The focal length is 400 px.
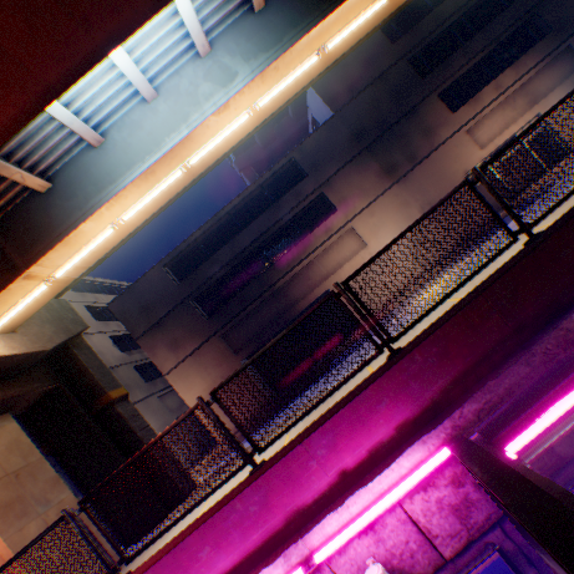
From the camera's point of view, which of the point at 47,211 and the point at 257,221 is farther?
the point at 257,221

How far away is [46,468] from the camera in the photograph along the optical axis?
43.6 ft

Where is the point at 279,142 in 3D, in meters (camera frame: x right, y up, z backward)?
(-0.76, 18.37, -51.92)

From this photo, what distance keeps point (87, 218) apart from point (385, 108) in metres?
21.8

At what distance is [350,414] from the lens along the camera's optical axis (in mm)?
5032

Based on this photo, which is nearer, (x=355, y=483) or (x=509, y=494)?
(x=509, y=494)

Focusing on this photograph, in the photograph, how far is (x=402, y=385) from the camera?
16.4 ft

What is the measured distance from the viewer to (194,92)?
10.5 meters

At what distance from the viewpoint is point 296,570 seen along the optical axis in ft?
15.3

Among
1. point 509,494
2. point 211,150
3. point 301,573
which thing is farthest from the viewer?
point 211,150

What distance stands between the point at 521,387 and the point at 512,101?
90.5 ft

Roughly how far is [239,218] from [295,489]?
24053 mm

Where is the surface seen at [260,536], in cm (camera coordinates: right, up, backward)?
(-33, -322, -505)

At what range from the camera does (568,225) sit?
4.91m

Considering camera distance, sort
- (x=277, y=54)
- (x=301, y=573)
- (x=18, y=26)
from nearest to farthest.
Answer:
(x=301, y=573)
(x=18, y=26)
(x=277, y=54)

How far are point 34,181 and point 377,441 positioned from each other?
9.93 metres

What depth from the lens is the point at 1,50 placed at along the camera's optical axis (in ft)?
19.6

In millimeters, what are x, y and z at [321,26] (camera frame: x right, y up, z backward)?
(929, 6620, -10432)

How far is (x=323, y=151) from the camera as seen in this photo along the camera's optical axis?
86.5ft

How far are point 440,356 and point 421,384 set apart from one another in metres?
0.43

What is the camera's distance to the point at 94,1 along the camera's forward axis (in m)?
6.23

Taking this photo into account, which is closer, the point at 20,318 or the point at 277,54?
the point at 277,54

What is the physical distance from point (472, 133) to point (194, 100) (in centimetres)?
2173
